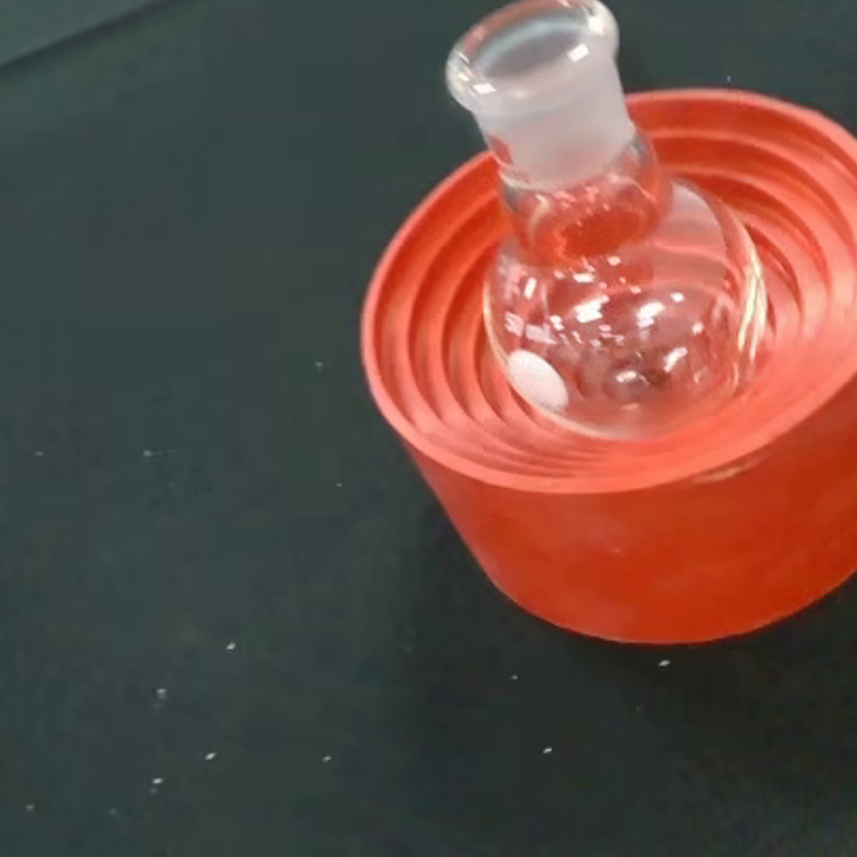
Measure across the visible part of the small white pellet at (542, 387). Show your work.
Real size ≈ 1.3 cm
Edges: (510, 355), (564, 409)
Apparent size = √((564 − 510)² + (409 − 355)²) = 76 px
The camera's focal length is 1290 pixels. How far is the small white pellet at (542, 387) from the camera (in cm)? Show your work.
Distance = focal length × real size ÷ apparent size = 1290 × 1.3 ÷ 76 = 22.1 cm
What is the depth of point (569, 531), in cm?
21.3
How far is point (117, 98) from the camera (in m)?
0.43
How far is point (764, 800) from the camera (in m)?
0.21
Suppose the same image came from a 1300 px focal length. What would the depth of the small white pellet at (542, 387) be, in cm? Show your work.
Distance = focal length × real size ÷ apparent size = 1300 × 1.3 ÷ 76 = 22.2 cm
